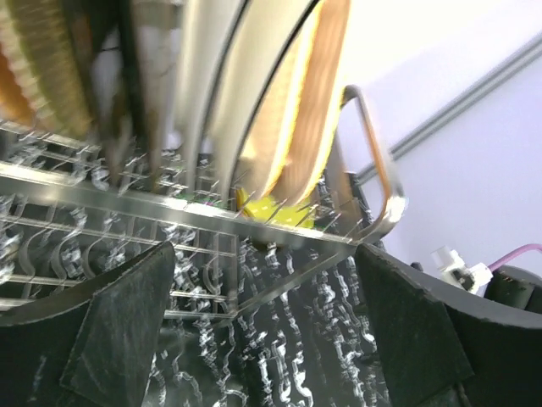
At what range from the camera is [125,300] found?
0.09 metres

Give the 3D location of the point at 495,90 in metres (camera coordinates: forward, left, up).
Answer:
(0.754, -0.517, 0.269)

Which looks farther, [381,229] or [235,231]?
[381,229]

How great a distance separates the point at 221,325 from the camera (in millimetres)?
594

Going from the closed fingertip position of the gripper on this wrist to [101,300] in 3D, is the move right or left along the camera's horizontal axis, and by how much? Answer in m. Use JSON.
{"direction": "left", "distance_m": 0.040}

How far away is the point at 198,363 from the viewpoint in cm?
54.4

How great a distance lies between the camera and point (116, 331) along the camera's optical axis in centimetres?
8.7

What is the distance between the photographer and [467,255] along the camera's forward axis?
31.15 inches

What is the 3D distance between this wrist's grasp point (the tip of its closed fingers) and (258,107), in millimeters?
91

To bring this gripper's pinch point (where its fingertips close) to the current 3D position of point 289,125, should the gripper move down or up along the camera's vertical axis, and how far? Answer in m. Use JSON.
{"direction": "up", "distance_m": 0.072}

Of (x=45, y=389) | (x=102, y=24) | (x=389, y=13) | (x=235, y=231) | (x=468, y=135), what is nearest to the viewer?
(x=45, y=389)

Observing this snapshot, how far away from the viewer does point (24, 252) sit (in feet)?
1.57

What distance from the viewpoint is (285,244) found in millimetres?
311

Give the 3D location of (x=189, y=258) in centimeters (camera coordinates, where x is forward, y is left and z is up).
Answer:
(61.5, 15.5, -9.6)

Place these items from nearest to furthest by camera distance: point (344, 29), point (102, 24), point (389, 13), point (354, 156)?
point (102, 24) < point (344, 29) < point (389, 13) < point (354, 156)

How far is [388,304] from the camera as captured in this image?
0.350 feet

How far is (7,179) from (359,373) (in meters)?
0.71

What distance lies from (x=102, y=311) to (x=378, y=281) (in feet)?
0.28

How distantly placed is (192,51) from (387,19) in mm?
507

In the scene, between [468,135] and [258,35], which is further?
[468,135]

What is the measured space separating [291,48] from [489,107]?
0.76 metres

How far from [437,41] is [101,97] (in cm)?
65.6

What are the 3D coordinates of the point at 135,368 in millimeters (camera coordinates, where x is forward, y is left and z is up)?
(99, 41, -49)

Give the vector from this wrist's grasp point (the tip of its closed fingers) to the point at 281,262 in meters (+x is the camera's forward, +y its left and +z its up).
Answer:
(0.582, -0.023, -0.104)

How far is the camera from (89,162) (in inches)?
23.87

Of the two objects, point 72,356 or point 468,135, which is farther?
point 468,135

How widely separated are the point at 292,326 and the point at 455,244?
46.4 centimetres
